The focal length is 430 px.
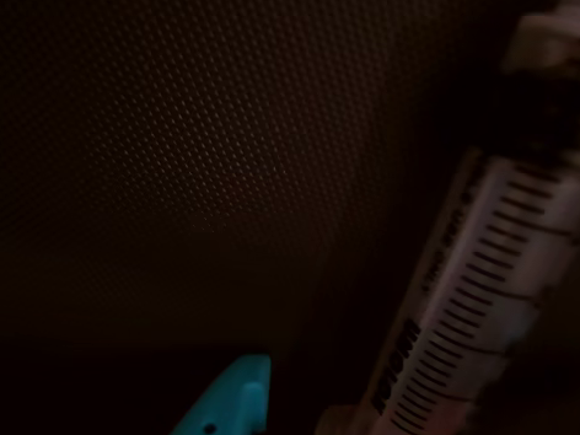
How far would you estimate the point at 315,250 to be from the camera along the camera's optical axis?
0.356ft

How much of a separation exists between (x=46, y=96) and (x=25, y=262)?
0.136 ft

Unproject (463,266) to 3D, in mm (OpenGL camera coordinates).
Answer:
(35, -10, -86)

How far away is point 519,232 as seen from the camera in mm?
81

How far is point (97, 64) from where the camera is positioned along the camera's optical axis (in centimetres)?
9.2

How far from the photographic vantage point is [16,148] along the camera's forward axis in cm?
9.6

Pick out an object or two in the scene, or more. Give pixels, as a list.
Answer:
- clear syringe [494, 294]

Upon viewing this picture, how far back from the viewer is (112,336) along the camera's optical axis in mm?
113

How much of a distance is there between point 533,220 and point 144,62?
8.3 centimetres

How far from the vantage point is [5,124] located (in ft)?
0.310

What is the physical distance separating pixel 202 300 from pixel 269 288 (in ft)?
0.060

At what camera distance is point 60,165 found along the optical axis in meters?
0.098

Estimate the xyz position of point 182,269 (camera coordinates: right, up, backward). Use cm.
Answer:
(-2.8, -1.3, -10.8)

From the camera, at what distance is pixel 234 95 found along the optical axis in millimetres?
96

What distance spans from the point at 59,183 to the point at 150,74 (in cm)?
3.4

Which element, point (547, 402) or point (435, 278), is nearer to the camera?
point (435, 278)

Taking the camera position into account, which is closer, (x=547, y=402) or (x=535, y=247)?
(x=535, y=247)
